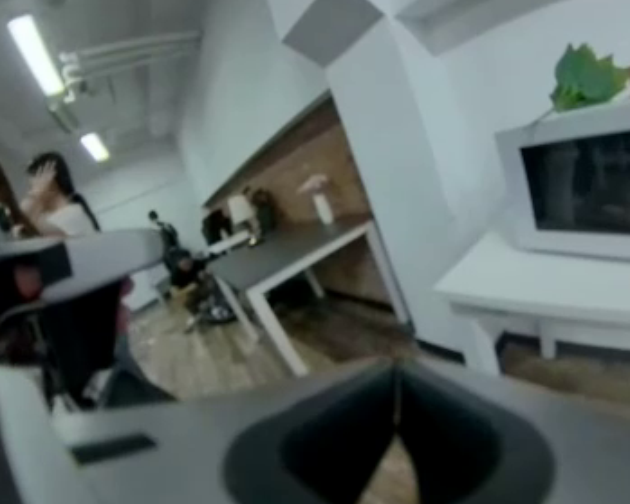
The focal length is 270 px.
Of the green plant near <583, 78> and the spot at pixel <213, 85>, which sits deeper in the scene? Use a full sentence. In this photo, of the green plant near <583, 78> and the spot at pixel <213, 85>, the more distant one is the spot at pixel <213, 85>.
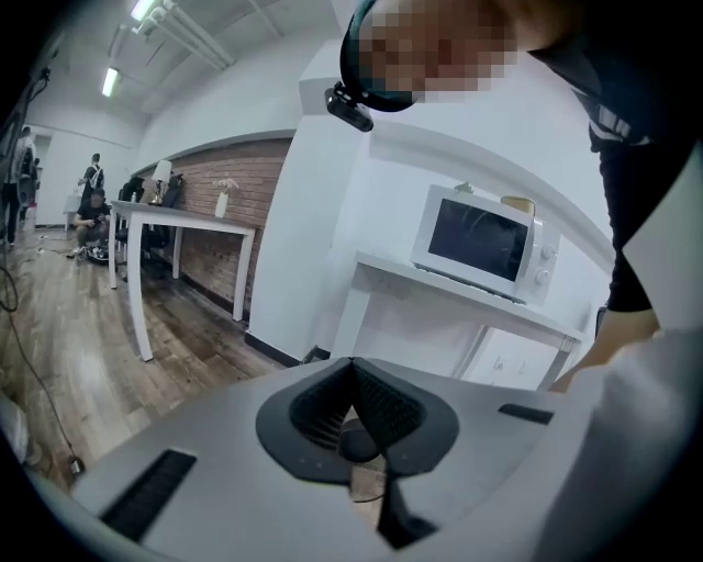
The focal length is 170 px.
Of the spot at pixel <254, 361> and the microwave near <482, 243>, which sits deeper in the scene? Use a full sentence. In this photo, of the spot at pixel <254, 361> and the microwave near <482, 243>, the more distant one is the spot at pixel <254, 361>.
